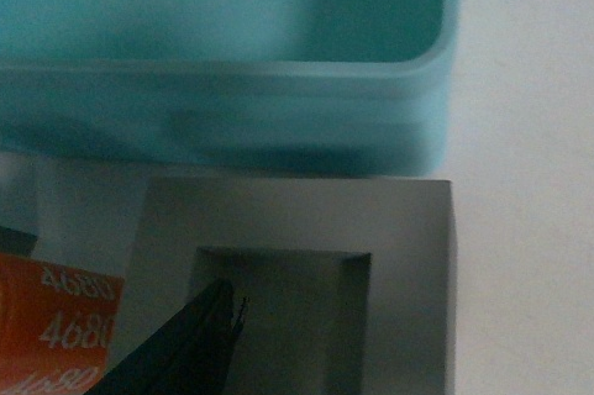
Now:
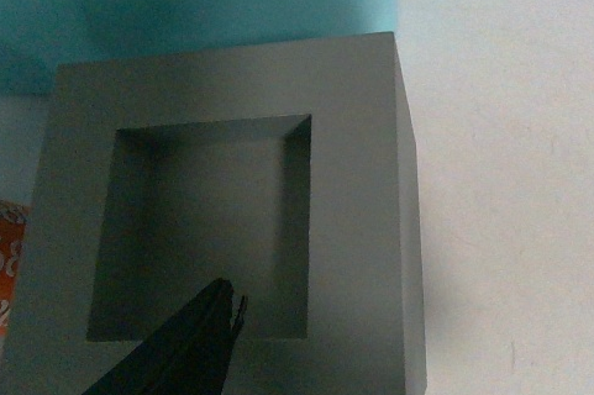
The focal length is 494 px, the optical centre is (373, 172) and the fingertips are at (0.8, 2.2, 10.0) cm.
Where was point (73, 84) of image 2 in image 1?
[162, 204]
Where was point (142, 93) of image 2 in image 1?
[223, 218]
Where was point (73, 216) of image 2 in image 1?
[154, 322]
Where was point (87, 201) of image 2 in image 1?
[167, 309]
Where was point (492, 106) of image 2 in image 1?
[532, 211]
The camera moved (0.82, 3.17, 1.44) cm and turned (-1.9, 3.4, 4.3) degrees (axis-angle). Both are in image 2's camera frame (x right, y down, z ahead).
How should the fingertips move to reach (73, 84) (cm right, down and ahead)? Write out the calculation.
In image 1: (162, 204)
Lens distortion: small
Corrected for the turn = (162, 204) rotated by (1.9, -3.4, -4.3) degrees = (129, 205)
Disparity in y = 205 - 84 = 121 px
Pixels from centre = 205 - 172 = 33 px
Depth = (focal length * move down - pixels from centre * move ahead) / disparity = (494 * 3.17 - 33 * 1.44) / 121 = (1565.98 - 47.52) / 121 = 1518.46 / 121 = 12.5 cm
Right of the camera = (x - centre x) * depth / focal length = (73 - 373) * 12.5 / 494 = -7.6 cm
Down from the camera = (y - centre y) * depth / focal length = (84 - 172) * 12.5 / 494 = -2.2 cm
Offset = (right, down, depth) - fingertips = (-7.6, -2.2, 12.5) - (0.8, 2.2, 10.0) = (-8.4, -4.4, 2.5) cm
Between the fingers? no
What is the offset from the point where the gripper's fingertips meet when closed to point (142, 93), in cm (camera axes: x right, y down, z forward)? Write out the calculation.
In image 1: (223, 218)
Lens distortion: small
Corrected for the turn = (223, 218) rotated by (1.9, -3.4, -4.3) degrees = (194, 215)
Disparity in y = 215 - 93 = 122 px
Pixels from centre = 215 - 172 = 43 px
Depth = (focal length * move down - pixels from centre * move ahead) / disparity = (494 * 3.17 - 43 * 1.44) / 122 = (1565.98 - 61.92) / 122 = 1504.06 / 122 = 12.3 cm
Right of the camera = (x - centre x) * depth / focal length = (142 - 373) * 12.3 / 494 = -5.8 cm
Down from the camera = (y - centre y) * depth / focal length = (93 - 172) * 12.3 / 494 = -2.0 cm
Offset = (right, down, depth) - fingertips = (-5.8, -2.0, 12.3) - (0.8, 2.2, 10.0) = (-6.6, -4.2, 2.3) cm
Between the fingers? no
